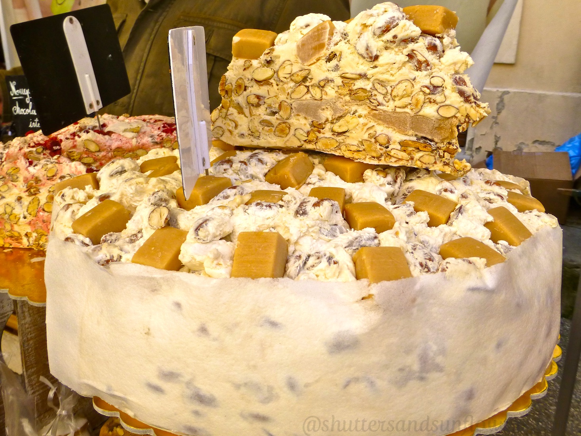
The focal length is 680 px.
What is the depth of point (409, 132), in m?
0.410
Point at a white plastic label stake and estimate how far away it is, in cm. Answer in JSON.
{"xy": [190, 101], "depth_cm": 35.7}
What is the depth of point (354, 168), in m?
0.424
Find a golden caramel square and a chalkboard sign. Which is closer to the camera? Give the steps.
Golden caramel square: at (471, 250), depth ≈ 34.8 cm
Chalkboard sign: at (61, 66), depth ≈ 43.8 cm
Comparison: 34.8 < 43.8
Answer: golden caramel square
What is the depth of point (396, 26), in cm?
38.7
